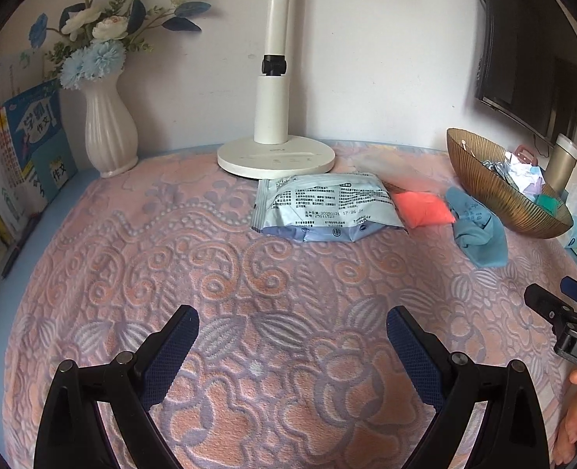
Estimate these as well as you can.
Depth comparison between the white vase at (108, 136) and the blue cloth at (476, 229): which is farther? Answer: The white vase.
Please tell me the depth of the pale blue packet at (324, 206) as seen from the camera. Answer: 19.1 cm.
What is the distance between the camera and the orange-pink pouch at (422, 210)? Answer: 21.8 cm.
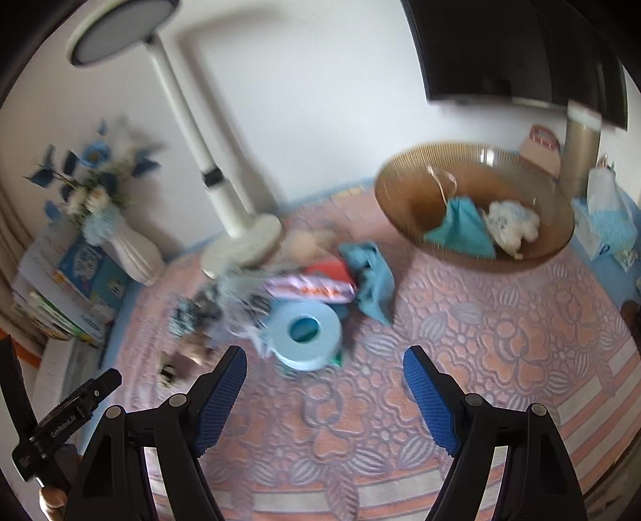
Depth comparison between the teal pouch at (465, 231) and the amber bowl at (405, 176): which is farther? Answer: The amber bowl.
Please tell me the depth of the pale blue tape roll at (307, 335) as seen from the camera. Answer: 22.4 cm.
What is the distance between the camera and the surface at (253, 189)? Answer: 44.4 cm.
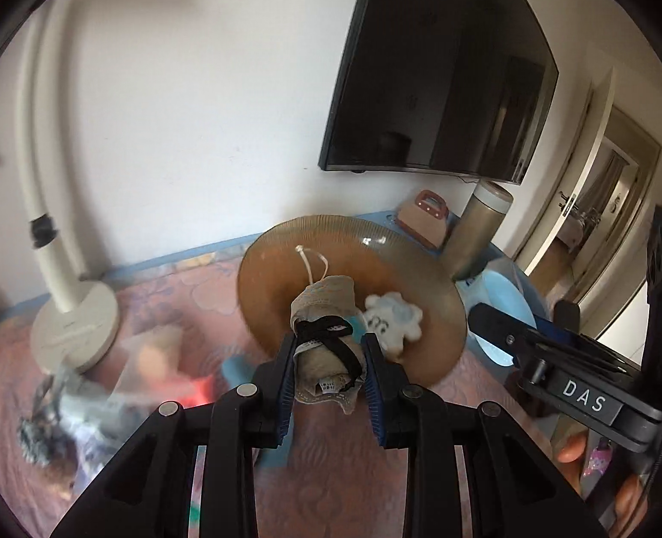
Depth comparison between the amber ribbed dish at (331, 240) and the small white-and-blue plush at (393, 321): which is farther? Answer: The amber ribbed dish.
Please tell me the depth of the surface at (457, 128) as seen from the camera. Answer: 39.8 cm.
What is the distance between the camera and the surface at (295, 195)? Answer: 44.2 cm.
